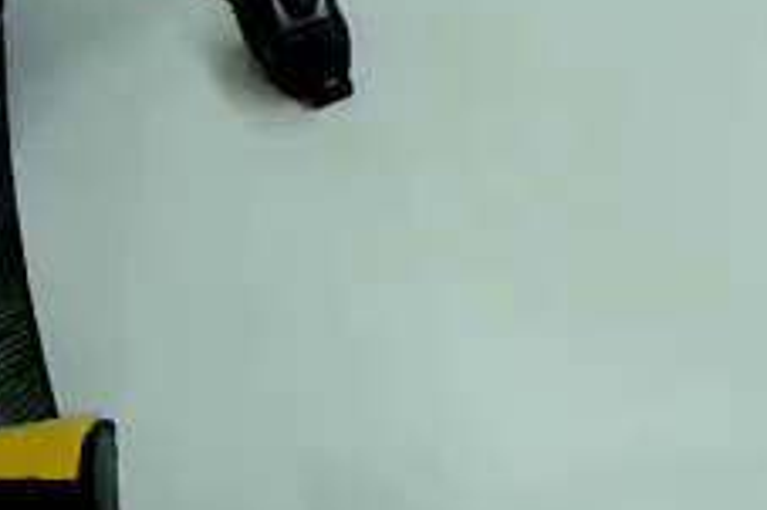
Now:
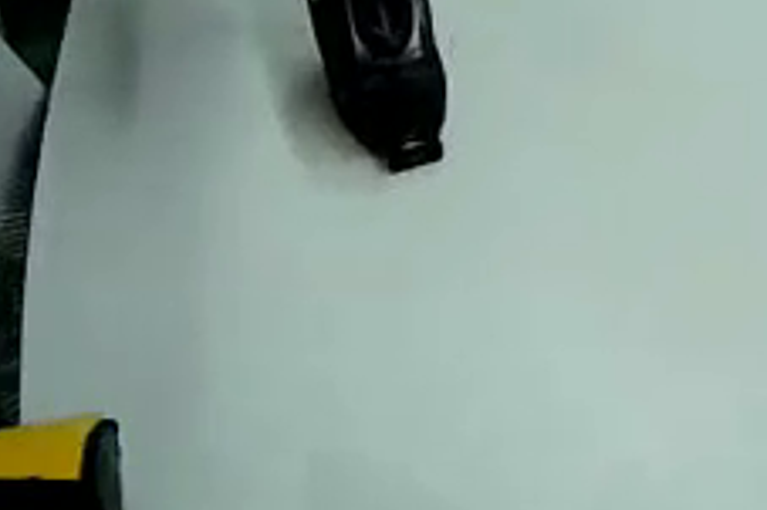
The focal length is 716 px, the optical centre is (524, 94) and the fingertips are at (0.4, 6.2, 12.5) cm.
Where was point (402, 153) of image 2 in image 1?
[322, 92]
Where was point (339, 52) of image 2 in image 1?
[264, 21]
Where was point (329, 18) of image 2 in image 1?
out of view
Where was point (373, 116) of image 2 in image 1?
[296, 67]
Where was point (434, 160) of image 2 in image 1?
[347, 97]
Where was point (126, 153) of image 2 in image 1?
[89, 138]
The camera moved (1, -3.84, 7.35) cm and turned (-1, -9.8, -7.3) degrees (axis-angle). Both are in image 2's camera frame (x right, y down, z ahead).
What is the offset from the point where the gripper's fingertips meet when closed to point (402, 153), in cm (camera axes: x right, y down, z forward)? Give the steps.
Same point in image 1: (322, 92)
Lens distortion: small
Corrected for the turn = (322, 92) rotated by (1, 9.8, 7.3) degrees = (452, 63)
Shift in y = 63 − 153 = -90 px
Pixels from centre = 63 − 94 = -31 px
Depth = (focal length × move down − pixels from centre × move ahead) ÷ shift = (716 × (-3.84) − (-31) × 7.35) ÷ (-90) = (-2749.44 − (-227.85)) ÷ (-90) = -2521.59 ÷ (-90) = 28.0 cm
Right of the camera = (x − centre x) × depth ÷ focal length = (402 − 524) × 28.0 ÷ 716 = -4.8 cm
Down from the camera = (y − centre y) × depth ÷ focal length = (153 − 94) × 28.0 ÷ 716 = 2.3 cm
From the fingertips = (right, down, depth) − fingertips = (-4.8, 2.3, 28.0) − (0.4, 6.2, 12.5) = (-5.2, -3.9, 15.5) cm
Between the fingers? no
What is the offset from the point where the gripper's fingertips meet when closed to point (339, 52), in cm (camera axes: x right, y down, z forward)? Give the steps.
Same point in image 1: (264, 21)
Lens distortion: too large to triangulate
Depth ≈ 28.3 cm
Right of the camera ≈ -7.5 cm
Down from the camera ≈ -1.7 cm
From the fingertips = (right, down, depth) − fingertips = (-7.5, -1.7, 28.3) − (0.4, 6.2, 12.5) = (-7.9, -7.9, 15.8) cm
Between the fingers? no
